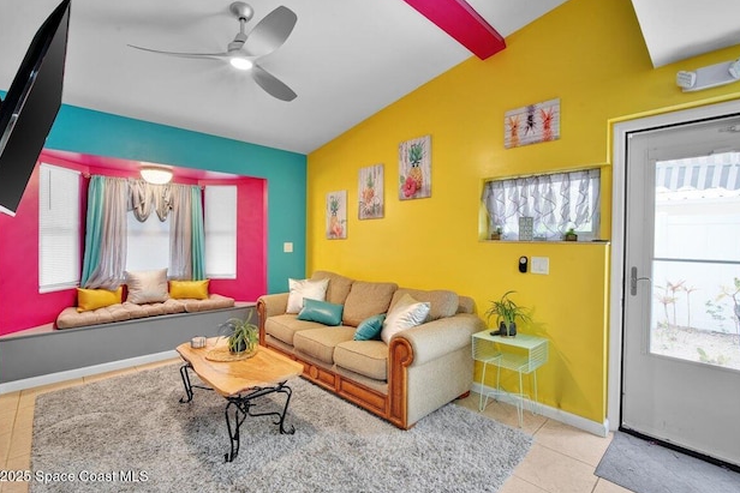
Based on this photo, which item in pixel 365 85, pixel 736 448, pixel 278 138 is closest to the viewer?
pixel 736 448

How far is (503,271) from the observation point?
9.78 ft

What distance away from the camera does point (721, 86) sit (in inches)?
81.4

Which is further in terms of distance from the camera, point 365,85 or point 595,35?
point 365,85

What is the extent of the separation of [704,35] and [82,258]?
567 cm

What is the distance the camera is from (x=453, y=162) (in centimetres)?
333

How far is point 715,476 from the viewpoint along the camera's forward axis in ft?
6.75

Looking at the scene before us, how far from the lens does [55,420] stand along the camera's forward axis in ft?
8.53

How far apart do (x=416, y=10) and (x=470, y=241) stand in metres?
1.88

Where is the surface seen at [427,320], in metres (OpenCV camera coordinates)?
(0.49, 0.64, 3.01)

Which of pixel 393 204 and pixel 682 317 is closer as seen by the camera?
pixel 682 317

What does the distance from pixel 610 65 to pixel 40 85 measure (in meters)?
3.15

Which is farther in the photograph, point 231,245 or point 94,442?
point 231,245

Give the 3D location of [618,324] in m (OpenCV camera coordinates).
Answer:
(1.76, 0.55, 2.50)

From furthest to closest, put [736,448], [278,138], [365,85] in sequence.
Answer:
[278,138]
[365,85]
[736,448]

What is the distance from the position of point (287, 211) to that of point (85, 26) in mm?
2806

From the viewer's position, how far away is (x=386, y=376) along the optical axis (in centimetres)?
261

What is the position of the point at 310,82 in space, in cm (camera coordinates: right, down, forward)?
(-57, -157, 332)

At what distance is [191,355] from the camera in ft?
8.72

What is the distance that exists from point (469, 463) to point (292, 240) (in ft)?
11.7

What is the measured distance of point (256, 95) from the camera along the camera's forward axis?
3458 millimetres

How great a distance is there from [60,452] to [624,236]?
158 inches

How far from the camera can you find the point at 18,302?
11.0ft
